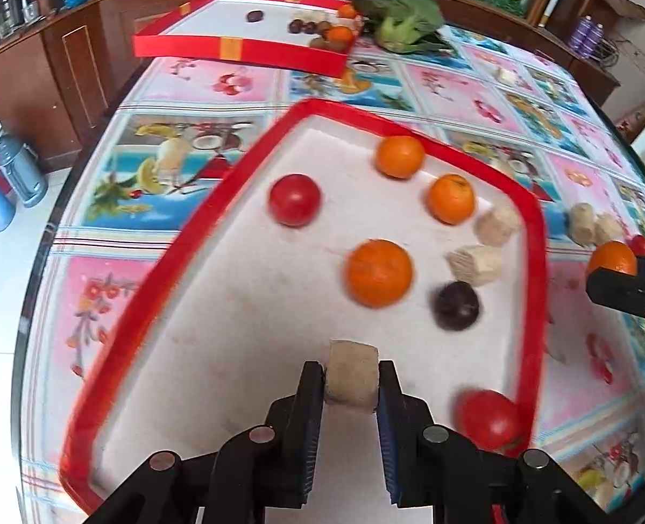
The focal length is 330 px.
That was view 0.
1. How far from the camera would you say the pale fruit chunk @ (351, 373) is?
107 millimeters.
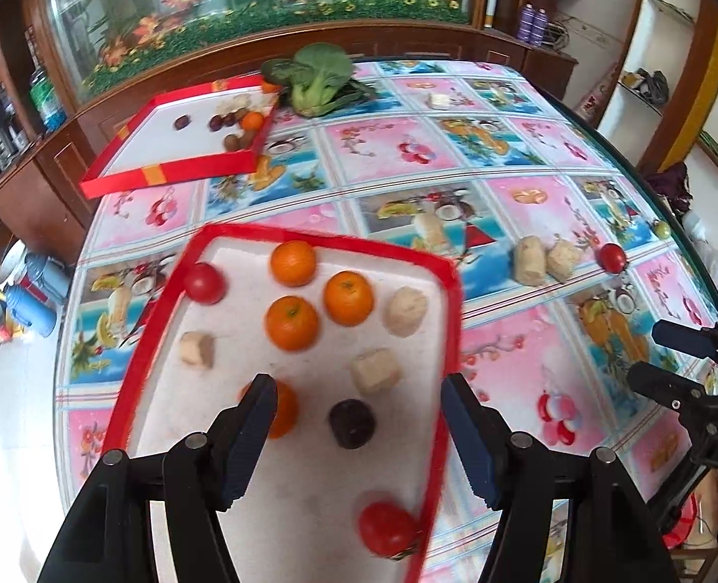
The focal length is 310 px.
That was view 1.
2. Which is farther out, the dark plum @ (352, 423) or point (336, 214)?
Point (336, 214).
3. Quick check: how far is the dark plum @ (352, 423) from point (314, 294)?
101 millimeters.
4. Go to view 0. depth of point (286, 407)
93 millimeters.
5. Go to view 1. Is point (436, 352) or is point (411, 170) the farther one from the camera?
Point (411, 170).
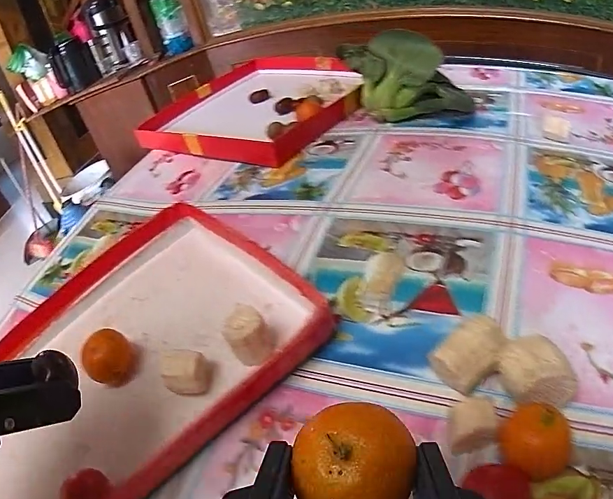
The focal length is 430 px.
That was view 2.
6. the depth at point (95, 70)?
1549 millimeters.
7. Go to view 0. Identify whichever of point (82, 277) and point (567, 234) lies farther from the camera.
Point (567, 234).
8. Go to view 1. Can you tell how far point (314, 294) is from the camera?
224 millimeters.
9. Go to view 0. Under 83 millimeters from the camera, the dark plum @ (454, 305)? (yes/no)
No.
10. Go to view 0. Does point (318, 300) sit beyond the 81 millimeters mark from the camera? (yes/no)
Yes.
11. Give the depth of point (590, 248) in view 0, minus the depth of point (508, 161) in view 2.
-111 millimeters.
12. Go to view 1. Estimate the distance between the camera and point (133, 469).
59 millimeters.
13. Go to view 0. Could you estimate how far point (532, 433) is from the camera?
124 millimeters.
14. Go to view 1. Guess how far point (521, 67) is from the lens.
1036 millimeters.
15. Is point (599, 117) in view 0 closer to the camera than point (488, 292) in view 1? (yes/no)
No.
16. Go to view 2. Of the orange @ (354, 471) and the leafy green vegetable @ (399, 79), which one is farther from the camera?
The leafy green vegetable.
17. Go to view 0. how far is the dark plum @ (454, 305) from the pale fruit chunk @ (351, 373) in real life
86 millimeters.
